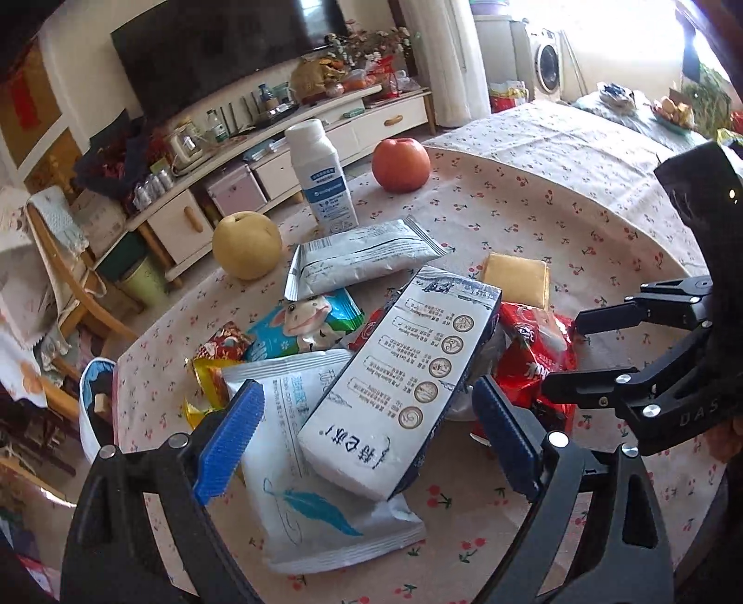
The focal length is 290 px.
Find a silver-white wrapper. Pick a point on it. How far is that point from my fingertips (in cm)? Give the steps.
Where the fingertips would meet: pixel (366, 377), depth ≈ 13.1 cm
Silver-white wrapper: pixel (362, 256), depth ≈ 25.0 cm
Forward = object depth − fingertip depth = 25.0 − 13.1 = 11.9 cm
Right of the fingertips ≈ -0.3 cm
Down from the fingertips ≈ -7.7 cm
Straight-line distance = √(forward² + right² + down²) = √(11.9² + (-0.3)² + (-7.7)²) = 14.2 cm
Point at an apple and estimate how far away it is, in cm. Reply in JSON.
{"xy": [402, 165], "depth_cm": 32.4}
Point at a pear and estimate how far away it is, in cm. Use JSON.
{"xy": [246, 246], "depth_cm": 27.9}
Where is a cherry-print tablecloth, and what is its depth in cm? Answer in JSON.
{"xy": [534, 223], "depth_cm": 25.9}
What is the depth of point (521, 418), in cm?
7.7
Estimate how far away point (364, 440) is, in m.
0.12
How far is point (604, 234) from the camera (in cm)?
21.6
